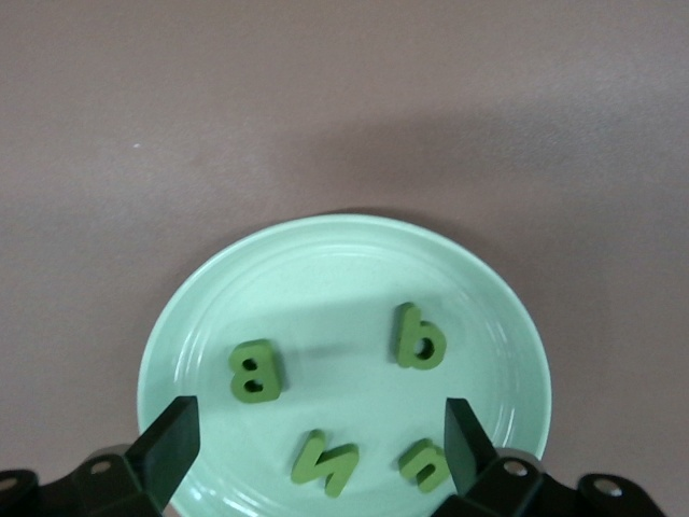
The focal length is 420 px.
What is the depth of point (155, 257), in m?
0.212
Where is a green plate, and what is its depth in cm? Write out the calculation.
Position in the image: (314, 285)
Edges: (141, 365), (546, 365)
Size in the image = 546 - 141 = 405 px
Actual size ~ 19.0 cm
Depth = focal length * actual size / size in the image = 420 * 19.0 / 405 = 19.7 cm
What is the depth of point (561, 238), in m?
0.211
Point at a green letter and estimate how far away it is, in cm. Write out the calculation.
Position in the image: (336, 463)
Edges: (299, 453), (351, 474)
Size in the image = sqrt((351 - 299)**2 + (474 - 453)**2) = 56 px
Actual size ~ 3.1 cm
Depth = focal length * actual size / size in the image = 420 * 3.1 / 56 = 23.2 cm
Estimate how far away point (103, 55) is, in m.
0.192
